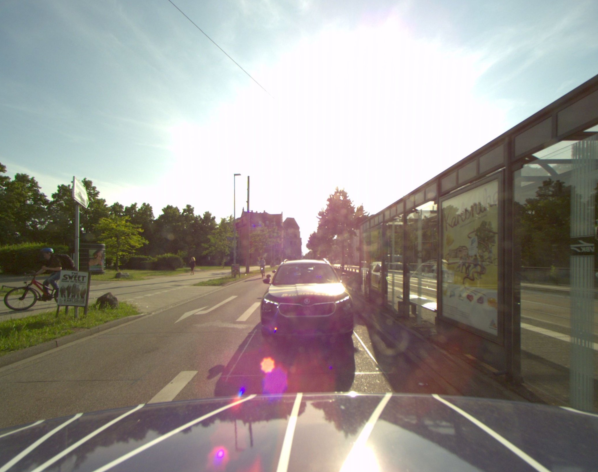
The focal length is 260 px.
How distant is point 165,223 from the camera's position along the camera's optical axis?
173ft

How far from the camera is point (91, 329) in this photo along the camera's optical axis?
5976 mm

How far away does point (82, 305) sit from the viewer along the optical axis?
633cm

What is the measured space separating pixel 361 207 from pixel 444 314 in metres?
13.5

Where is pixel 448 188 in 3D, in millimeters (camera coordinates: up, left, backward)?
(659, -2111, -3795)

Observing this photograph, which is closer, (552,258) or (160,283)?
(160,283)

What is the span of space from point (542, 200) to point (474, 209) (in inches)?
82.7

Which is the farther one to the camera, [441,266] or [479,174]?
[441,266]

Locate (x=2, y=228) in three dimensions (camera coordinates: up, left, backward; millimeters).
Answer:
(713, 33176, -29923)

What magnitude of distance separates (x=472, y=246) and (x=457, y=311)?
899 millimetres

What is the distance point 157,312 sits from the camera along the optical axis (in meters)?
8.52

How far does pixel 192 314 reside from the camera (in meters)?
8.08

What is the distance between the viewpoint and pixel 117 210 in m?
43.2

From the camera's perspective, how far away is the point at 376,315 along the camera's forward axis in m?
6.81

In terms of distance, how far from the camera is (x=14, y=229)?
106ft

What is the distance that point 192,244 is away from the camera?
5787 centimetres

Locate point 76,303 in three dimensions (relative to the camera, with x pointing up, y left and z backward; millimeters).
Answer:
(-1664, 5423, -6341)

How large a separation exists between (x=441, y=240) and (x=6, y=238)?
4527 centimetres

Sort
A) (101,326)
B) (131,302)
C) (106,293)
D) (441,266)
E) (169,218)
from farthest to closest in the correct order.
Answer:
(169,218) → (106,293) → (131,302) → (101,326) → (441,266)

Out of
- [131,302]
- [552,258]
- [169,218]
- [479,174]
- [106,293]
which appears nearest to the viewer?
[479,174]

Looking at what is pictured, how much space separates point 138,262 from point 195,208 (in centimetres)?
2484

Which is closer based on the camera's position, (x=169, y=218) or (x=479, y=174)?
(x=479, y=174)

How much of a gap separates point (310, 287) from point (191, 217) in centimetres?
5525
